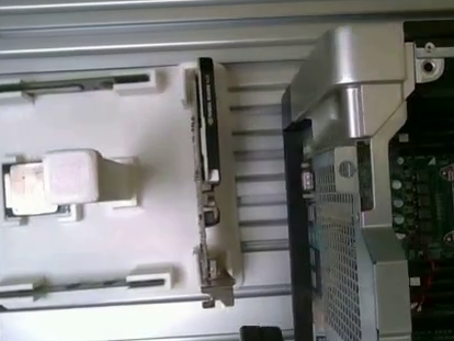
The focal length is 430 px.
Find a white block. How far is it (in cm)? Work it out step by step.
Location: (71, 182)
Edges: (43, 178), (98, 176)
Size in pixels = √((98 − 43)² + (178 − 176)²) = 55 px
Physical size ≈ 2.9 cm
Distance from the camera = focal length × physical size / size in pixels = 430 × 2.9 / 55 = 22.7 cm
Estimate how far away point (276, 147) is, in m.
0.382
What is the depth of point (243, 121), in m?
0.383
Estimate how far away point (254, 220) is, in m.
0.380
